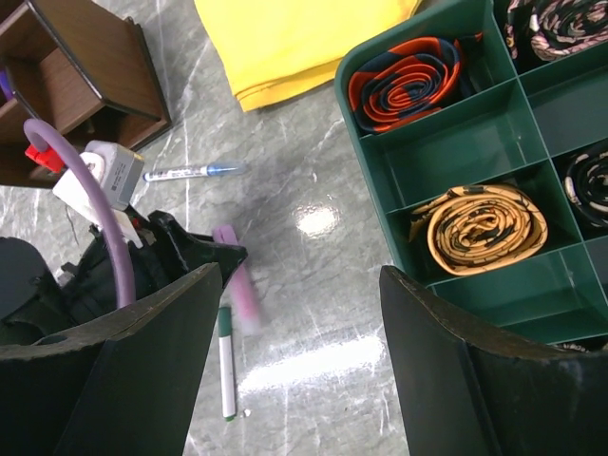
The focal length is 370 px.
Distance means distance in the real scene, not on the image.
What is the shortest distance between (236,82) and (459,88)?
8.23 inches

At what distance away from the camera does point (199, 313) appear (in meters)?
0.123

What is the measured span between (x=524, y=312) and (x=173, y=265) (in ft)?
0.959

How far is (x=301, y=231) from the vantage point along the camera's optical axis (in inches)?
14.98

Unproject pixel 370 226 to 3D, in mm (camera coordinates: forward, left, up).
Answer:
(356, -57, 0)

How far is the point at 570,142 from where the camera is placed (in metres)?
0.298

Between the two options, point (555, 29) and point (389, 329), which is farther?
point (555, 29)

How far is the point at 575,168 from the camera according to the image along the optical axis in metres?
0.238

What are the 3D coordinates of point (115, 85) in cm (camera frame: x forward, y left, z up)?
(36.9, 19.5, 14.0)

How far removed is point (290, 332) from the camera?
0.386m

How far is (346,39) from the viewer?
12.80 inches

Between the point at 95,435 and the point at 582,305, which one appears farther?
the point at 582,305

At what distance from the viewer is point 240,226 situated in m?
0.405

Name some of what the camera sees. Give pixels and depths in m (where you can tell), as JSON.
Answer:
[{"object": "eraser", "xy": [237, 285], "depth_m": 0.407}, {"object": "clear-capped blue pen", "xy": [190, 172]}]

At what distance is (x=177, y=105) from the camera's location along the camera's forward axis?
43.2 cm

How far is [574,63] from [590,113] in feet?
0.184

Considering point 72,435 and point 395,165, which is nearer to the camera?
point 72,435

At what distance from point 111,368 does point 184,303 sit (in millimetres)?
39
